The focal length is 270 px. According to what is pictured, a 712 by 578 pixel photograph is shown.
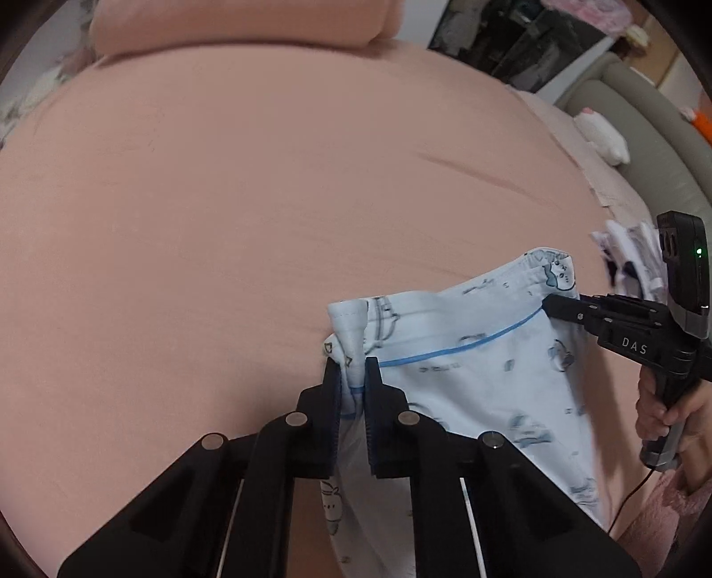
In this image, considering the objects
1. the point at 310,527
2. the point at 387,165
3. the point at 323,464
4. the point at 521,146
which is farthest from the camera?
the point at 521,146

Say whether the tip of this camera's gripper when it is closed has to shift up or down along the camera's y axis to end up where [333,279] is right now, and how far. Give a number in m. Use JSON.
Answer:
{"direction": "up", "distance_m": 0.045}

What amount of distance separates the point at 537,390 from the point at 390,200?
0.205 metres

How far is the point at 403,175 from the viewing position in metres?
0.252

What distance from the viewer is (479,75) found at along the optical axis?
731 millimetres

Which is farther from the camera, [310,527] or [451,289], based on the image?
[451,289]

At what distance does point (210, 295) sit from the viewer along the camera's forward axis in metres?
0.158

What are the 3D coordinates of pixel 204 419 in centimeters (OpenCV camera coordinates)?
(-8.1, 6.9, 12.6)

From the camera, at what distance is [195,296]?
15.5 cm

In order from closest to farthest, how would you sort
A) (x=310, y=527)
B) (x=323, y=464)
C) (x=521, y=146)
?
(x=323, y=464) < (x=310, y=527) < (x=521, y=146)

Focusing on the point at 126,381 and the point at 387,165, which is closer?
the point at 126,381

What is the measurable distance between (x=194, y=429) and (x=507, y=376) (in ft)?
0.684

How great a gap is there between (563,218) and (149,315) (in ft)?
1.708

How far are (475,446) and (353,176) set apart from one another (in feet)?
0.749

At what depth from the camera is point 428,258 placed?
0.210 metres

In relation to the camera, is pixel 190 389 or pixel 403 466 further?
pixel 190 389

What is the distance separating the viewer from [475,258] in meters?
0.224

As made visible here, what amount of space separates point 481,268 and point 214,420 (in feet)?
0.760

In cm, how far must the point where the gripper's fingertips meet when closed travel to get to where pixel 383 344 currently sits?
3.0

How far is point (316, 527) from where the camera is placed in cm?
11.2

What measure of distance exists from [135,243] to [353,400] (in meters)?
0.189

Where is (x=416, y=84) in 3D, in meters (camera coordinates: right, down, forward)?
(0.135, -0.421, 0.419)

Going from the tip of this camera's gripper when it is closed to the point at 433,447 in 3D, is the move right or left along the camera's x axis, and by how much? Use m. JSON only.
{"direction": "right", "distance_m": 0.023}

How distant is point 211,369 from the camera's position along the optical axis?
0.139 m

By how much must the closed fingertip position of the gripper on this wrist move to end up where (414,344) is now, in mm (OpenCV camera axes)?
(39, -5, 28)

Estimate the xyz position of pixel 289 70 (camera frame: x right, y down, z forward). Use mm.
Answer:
(-100, -378, 338)

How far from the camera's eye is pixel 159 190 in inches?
7.19
